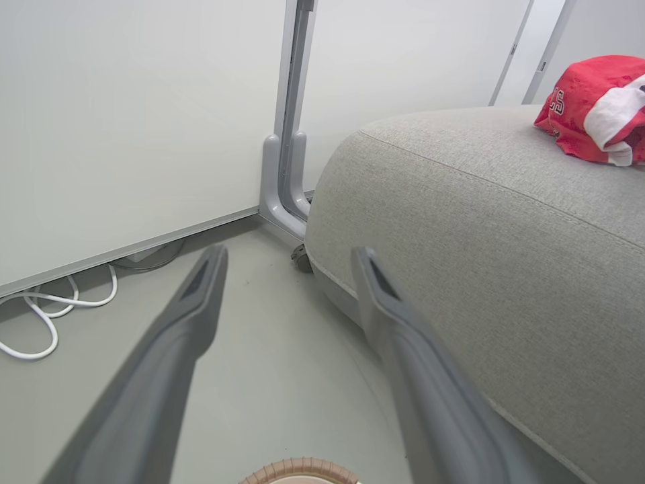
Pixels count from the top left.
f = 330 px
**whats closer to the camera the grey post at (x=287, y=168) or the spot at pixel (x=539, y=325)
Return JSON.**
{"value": "spot at pixel (x=539, y=325)"}

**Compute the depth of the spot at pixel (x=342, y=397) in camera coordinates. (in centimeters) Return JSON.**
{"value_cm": 47.5}

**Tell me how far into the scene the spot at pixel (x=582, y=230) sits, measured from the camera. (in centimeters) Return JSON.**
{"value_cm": 28.8}

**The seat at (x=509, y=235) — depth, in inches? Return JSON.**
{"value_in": 12.5}

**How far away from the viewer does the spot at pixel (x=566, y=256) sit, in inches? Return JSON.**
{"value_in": 11.4}

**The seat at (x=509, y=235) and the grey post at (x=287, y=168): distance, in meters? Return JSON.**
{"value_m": 0.515}

